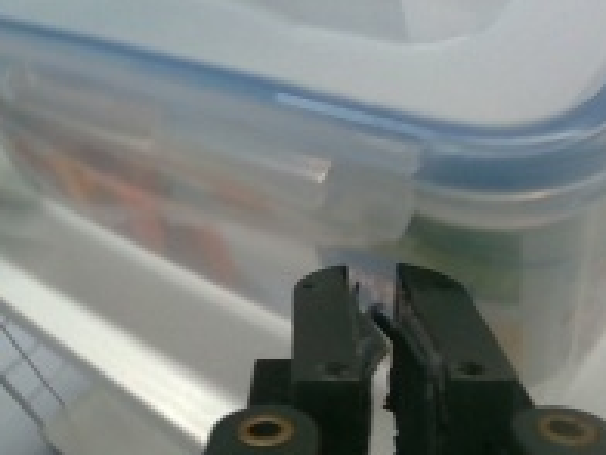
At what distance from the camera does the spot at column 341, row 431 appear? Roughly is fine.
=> Around 0.07 m.
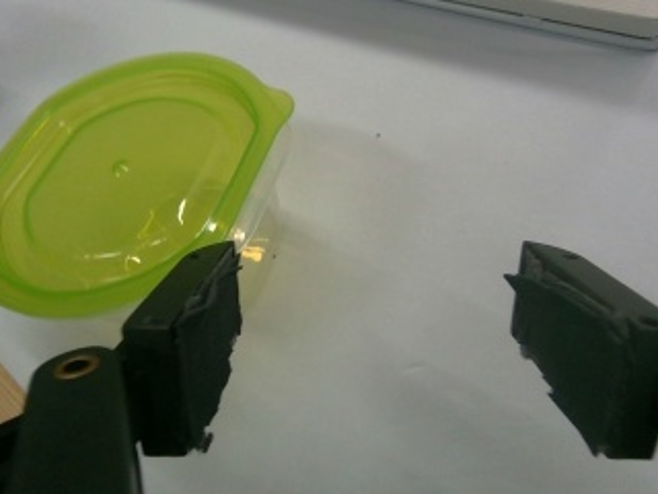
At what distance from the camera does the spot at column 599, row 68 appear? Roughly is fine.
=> Around 0.20 m.
